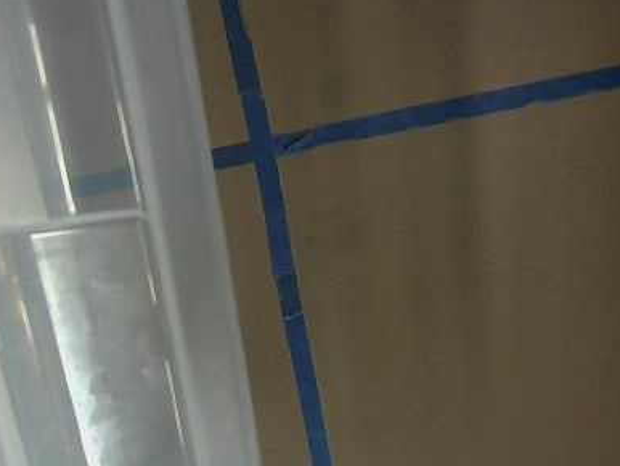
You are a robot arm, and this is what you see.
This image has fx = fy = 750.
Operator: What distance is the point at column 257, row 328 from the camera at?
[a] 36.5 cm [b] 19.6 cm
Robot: a
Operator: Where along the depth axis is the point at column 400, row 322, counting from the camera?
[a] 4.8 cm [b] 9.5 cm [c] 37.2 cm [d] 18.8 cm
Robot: c
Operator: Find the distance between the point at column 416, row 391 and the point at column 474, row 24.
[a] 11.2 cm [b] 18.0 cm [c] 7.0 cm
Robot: b
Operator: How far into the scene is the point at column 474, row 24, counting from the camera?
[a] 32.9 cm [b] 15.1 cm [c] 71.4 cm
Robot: a
